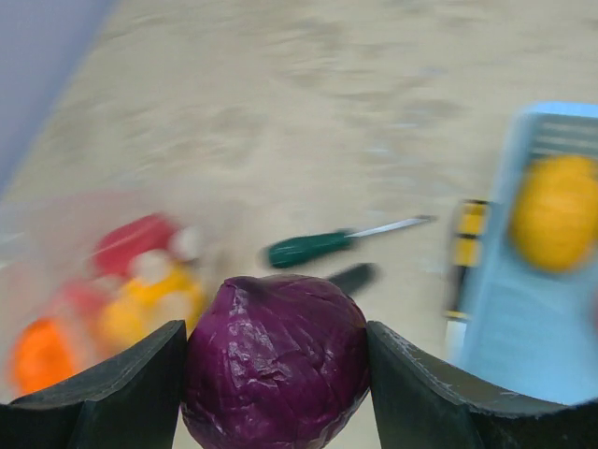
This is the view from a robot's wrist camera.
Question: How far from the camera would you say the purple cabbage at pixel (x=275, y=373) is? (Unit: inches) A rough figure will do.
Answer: 4 in

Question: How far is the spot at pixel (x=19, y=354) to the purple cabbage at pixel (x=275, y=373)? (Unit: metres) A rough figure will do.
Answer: 0.31 m

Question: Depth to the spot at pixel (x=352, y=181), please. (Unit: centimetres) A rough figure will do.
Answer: 42 cm

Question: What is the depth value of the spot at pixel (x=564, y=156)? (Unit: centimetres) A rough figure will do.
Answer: 31 cm

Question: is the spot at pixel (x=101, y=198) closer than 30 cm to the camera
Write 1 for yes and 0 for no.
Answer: 0

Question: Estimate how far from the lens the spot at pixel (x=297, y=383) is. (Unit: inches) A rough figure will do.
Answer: 4 in

